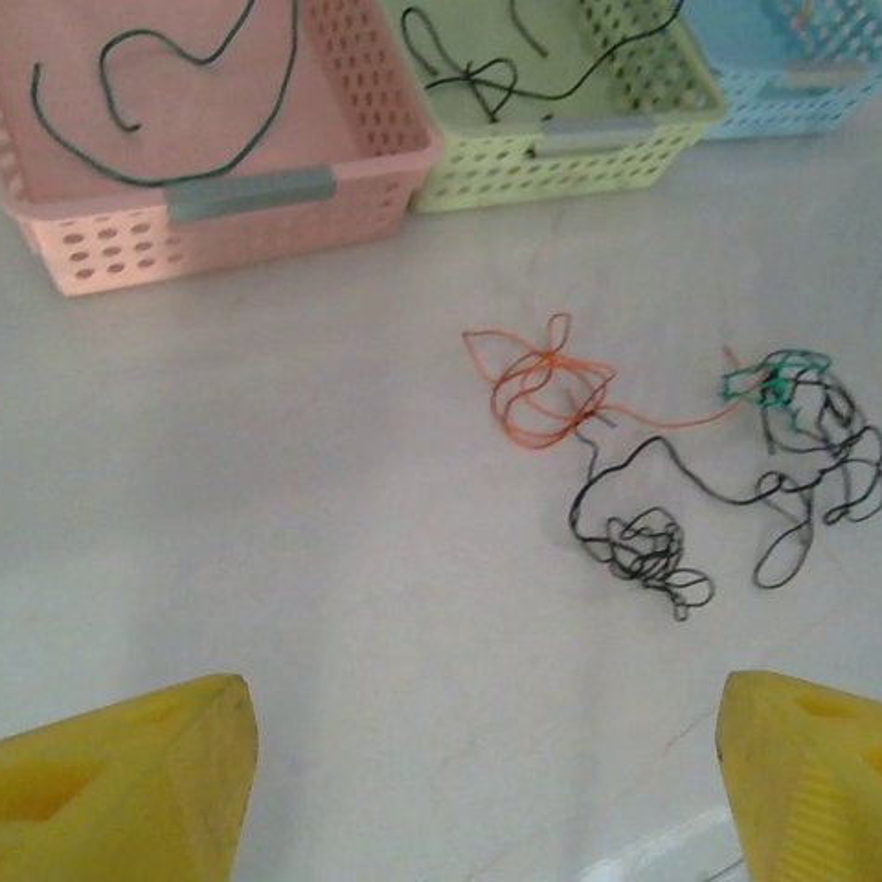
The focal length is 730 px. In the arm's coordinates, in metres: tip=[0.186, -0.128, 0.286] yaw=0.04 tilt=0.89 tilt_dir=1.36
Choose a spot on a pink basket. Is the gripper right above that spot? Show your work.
Pink basket: at (333, 175)
Going straight down, the gripper lands at: (312, 740)
Offset right in the picture ≈ -0.018 m, after correcting for the viewing angle (in raw pixels, the point is right of the landing spot)
Offset up in the picture ≈ 0.254 m
Picture right, in the arm's axes = (cos(yaw), sin(yaw)) = (cos(0.04), sin(0.04)) = (0.999, 0.040)
Picture up, in the arm's axes = (-sin(yaw), cos(yaw)) = (-0.040, 0.999)
Move = offset right × picture right + offset up × picture up = -0.018 × (0.999, 0.040) + 0.254 × (-0.040, 0.999) = (-0.028, 0.253) m
New position = tip + move = (0.186, -0.128) + (-0.028, 0.253) = (0.158, 0.125) m
Distance to move = √((-0.028)² + 0.253²) = 0.255 m
Lined up (within 0.02 m)? 0.255 ≥ 0.02, so no
